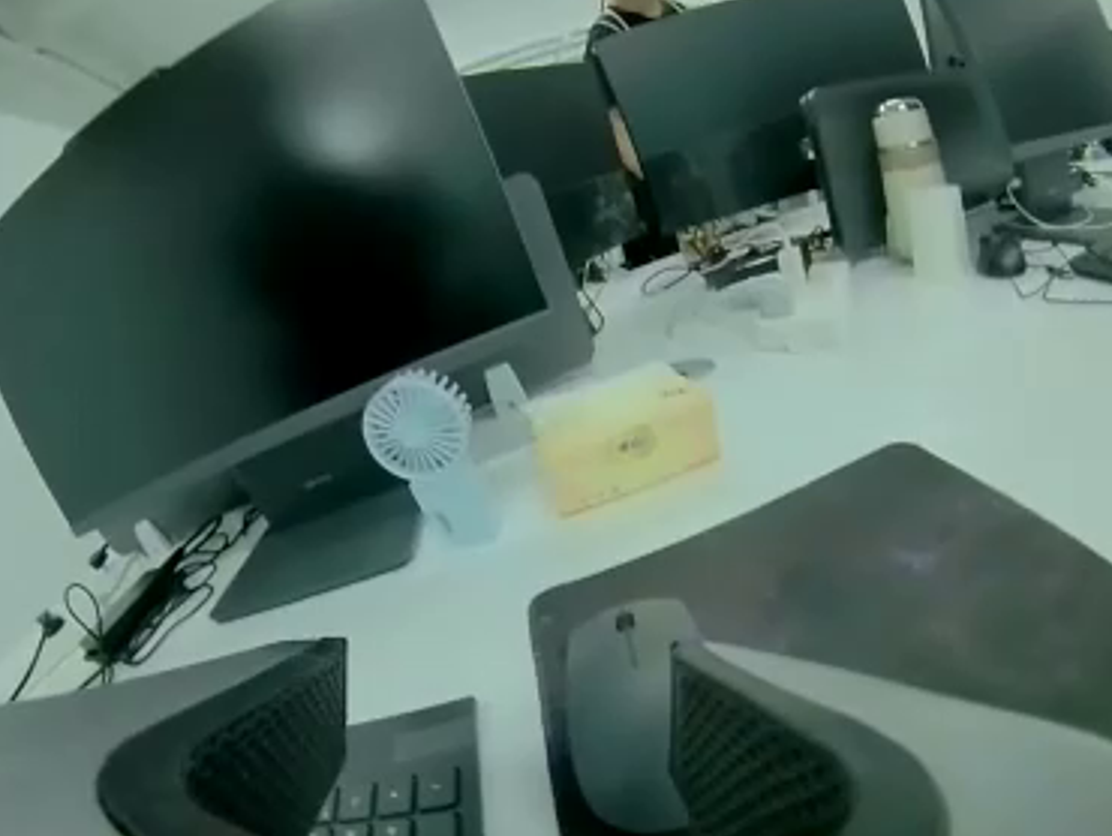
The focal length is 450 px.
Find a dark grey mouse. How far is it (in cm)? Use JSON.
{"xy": [611, 663], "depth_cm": 16.9}
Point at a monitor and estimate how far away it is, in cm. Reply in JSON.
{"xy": [707, 85], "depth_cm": 60.0}
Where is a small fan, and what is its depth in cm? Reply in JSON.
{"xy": [419, 413], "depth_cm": 28.8}
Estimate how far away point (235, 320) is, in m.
0.314
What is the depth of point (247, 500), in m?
0.569
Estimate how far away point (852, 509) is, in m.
0.206
